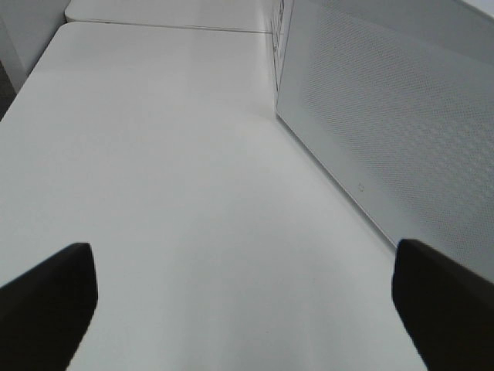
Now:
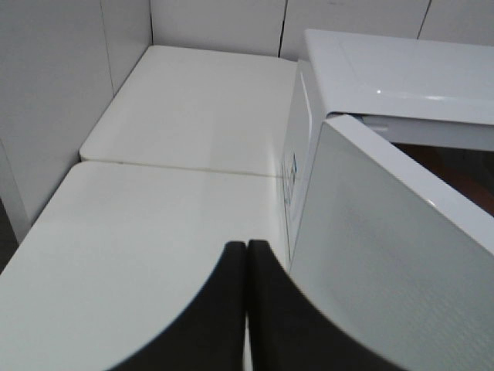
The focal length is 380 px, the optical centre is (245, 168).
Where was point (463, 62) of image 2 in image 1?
out of view
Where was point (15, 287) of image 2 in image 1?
[21, 123]
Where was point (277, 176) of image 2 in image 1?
[266, 32]
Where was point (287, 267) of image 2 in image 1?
[275, 106]
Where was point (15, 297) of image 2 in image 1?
[22, 131]
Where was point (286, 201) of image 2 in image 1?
[275, 48]
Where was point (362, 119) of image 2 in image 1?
out of view
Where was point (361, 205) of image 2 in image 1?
[341, 2]
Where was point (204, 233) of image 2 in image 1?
[196, 80]
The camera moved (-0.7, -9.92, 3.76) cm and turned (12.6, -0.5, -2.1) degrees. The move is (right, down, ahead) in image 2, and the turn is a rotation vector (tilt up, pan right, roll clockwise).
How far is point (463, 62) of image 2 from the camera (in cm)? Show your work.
In image 1: out of view, so can't triangulate
Estimated depth ≈ 48.4 cm
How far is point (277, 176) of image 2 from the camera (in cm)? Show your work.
In image 1: (266, 32)
Lens distortion: small
With the camera's turn undone = (266, 32) rotated by (-12.6, 0.5, 2.1) degrees = (271, 122)
Shift in y = 122 - 176 = -54 px
Pixels from centre = 122 - 168 = -46 px
Depth = (focal length * move down - pixels from centre * move ahead) / shift = (380 * (-9.92) - (-46) * 3.76) / (-54) = (-3769.6 - (-172.96)) / (-54) = -3596.64 / (-54) = 66.6 cm
